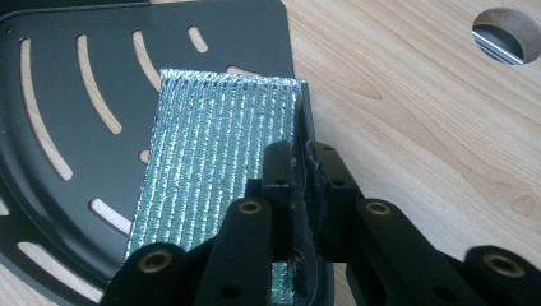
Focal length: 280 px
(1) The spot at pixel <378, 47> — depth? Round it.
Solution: Estimated at 8 in.
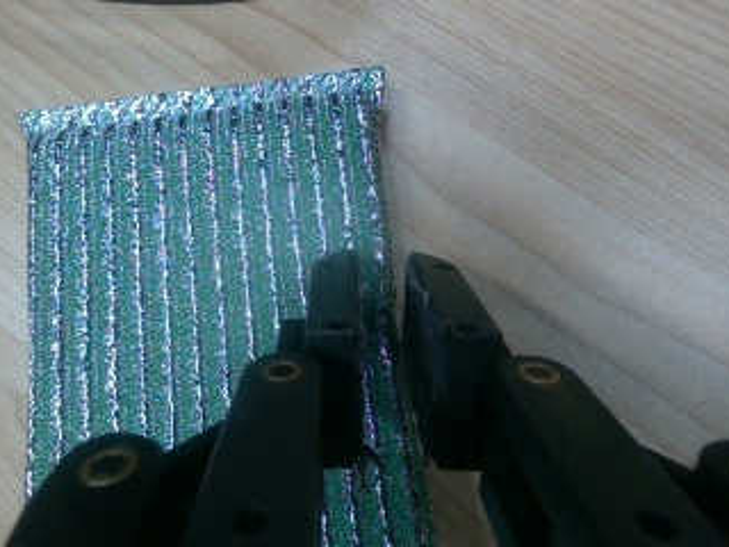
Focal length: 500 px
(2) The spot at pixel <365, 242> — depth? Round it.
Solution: Estimated at 4 in.
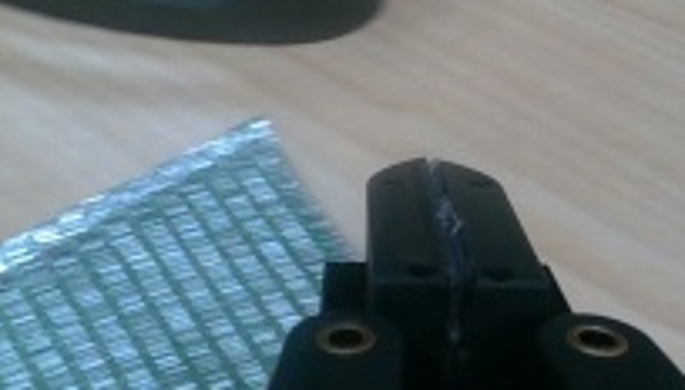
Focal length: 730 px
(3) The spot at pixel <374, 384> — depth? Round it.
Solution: Estimated at 3 in.
